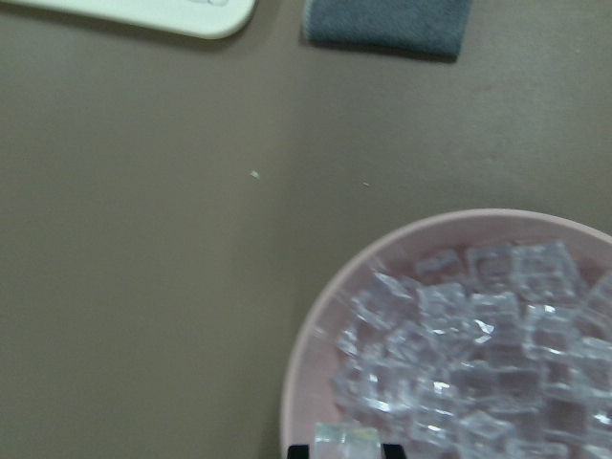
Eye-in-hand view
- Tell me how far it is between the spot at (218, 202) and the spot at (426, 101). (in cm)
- 17.4 cm
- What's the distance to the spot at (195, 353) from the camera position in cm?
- 31.8 cm
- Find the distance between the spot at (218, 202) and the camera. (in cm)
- 34.0 cm
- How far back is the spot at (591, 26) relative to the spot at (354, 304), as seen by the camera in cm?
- 7.9 cm
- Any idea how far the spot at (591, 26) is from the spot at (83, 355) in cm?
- 44.9 cm
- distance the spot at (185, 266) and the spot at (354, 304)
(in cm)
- 14.9 cm
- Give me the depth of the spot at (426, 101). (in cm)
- 33.0 cm
